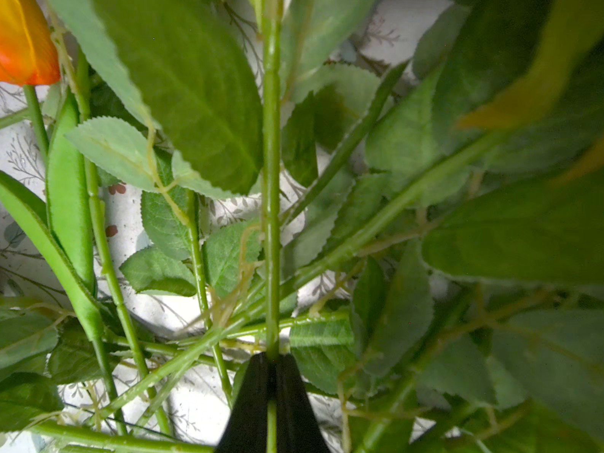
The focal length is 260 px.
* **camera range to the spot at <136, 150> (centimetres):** 9
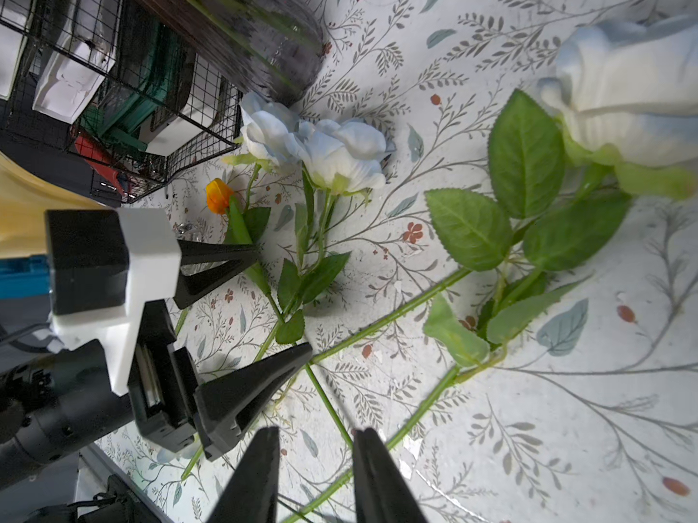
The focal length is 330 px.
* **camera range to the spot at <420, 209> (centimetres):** 25
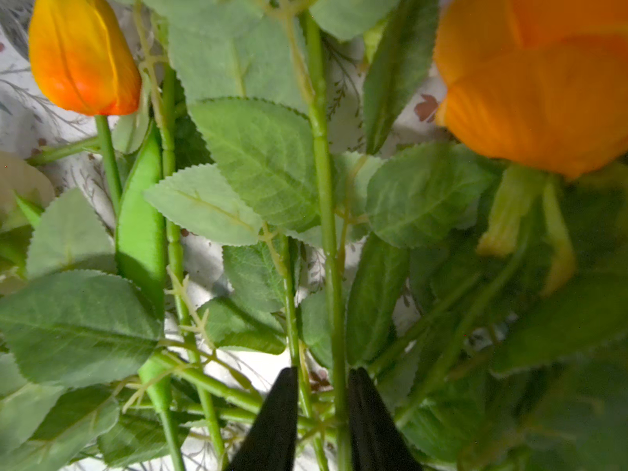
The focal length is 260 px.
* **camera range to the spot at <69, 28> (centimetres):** 10
